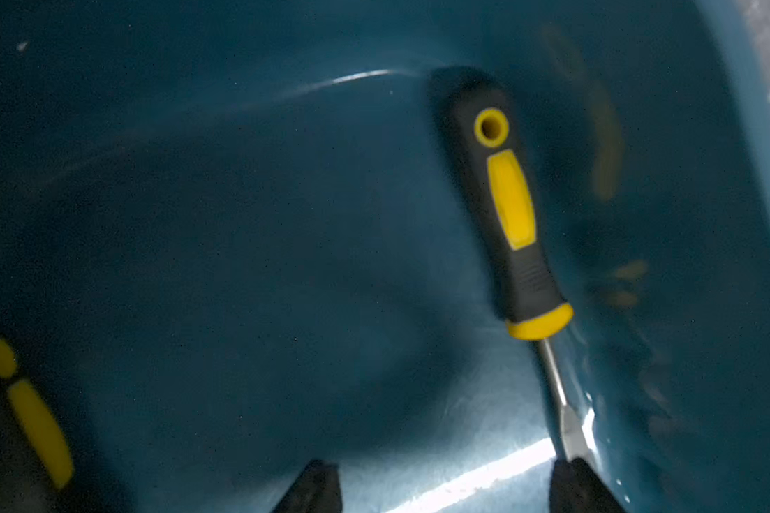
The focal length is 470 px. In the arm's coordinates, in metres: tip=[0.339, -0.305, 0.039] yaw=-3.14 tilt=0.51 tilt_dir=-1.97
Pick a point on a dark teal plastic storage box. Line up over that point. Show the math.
Dark teal plastic storage box: pixel (714, 167)
Going straight down, the gripper lands at: (421, 419)
Error right in the picture ≈ 0.039 m
Error up in the picture ≈ 0.057 m
Picture right, in the arm's axes = (cos(yaw), sin(yaw)) = (cos(-3.14), sin(-3.14)) = (-1.000, -0.002)
Picture up, in the arm's axes = (-sin(yaw), cos(yaw)) = (0.002, -1.000)
Move = error right × picture right + error up × picture up = 0.039 × (-1.000, -0.002) + 0.057 × (0.002, -1.000) = (-0.039, -0.057) m
Goal = tip + move = (0.339, -0.305) + (-0.039, -0.057) = (0.300, -0.362) m
Distance to move = √((-0.039)² + (-0.057)²) = 0.069 m
Lined up already (within 0.02 m)? 0.069 ≥ 0.02, so no
